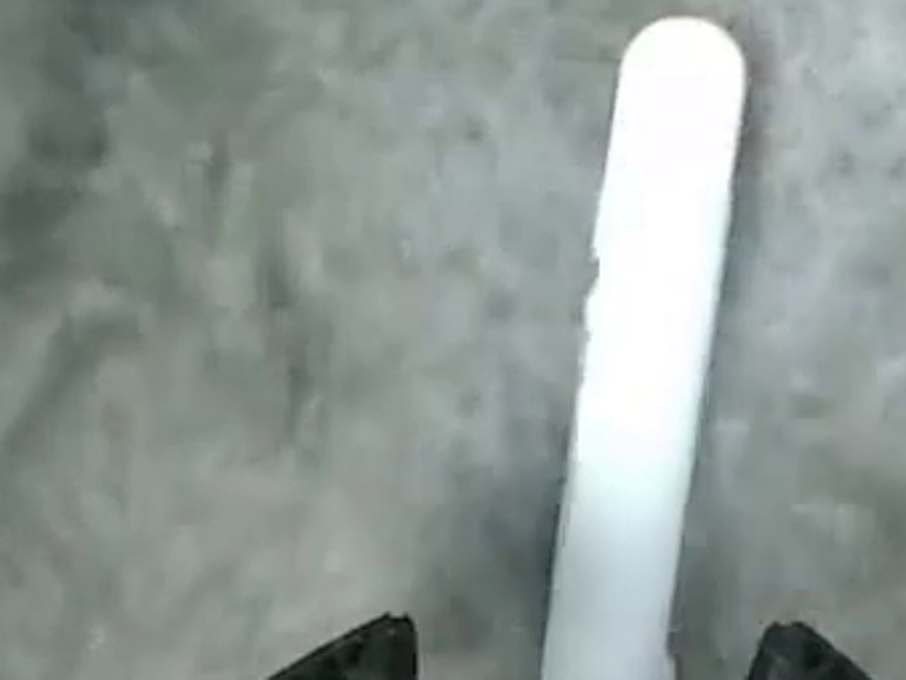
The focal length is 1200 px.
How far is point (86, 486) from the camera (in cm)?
12.7
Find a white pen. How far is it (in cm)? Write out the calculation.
Pixel: (651, 356)
Opposite edges: (556, 554), (678, 569)
Span in the image = sqrt((678 - 556)^2 + (569 - 554)^2) = 123 px
True span ≈ 1.3 cm
Distance = focal length * true span / span in the image = 1200 * 1.3 / 123 = 12.7 cm
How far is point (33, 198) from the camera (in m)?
0.120
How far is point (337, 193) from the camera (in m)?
0.120
